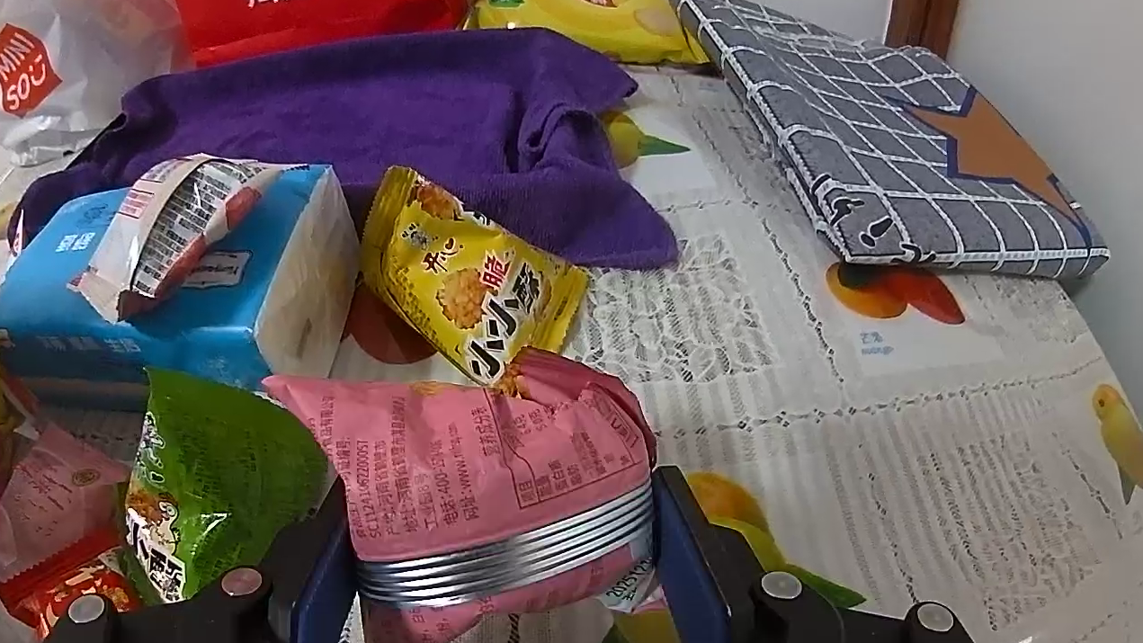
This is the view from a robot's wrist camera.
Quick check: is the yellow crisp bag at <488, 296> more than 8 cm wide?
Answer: no
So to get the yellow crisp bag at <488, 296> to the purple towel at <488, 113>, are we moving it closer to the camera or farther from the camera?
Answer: farther
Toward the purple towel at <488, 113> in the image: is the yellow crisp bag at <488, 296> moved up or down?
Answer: up
